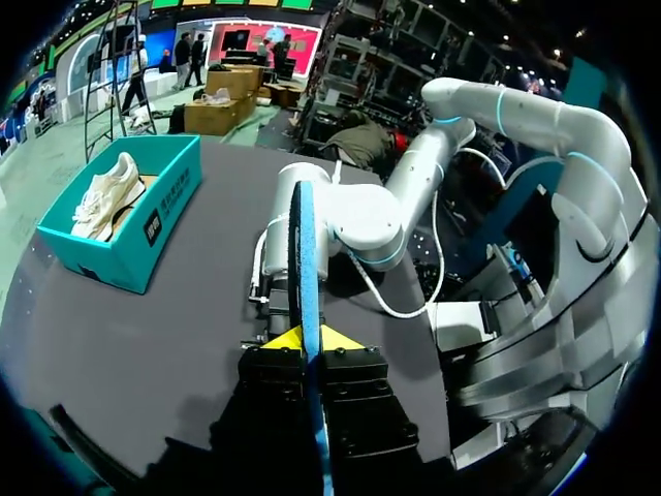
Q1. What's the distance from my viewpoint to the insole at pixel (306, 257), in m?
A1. Around 0.101 meters.

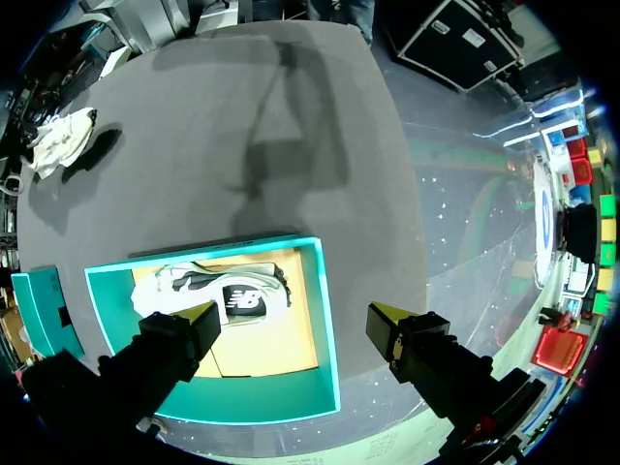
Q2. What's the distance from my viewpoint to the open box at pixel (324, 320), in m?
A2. Around 0.248 meters.

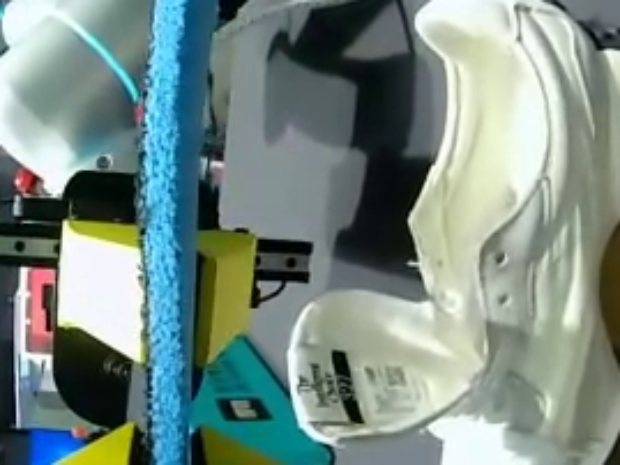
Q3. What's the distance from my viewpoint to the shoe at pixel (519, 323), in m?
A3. Around 0.183 meters.

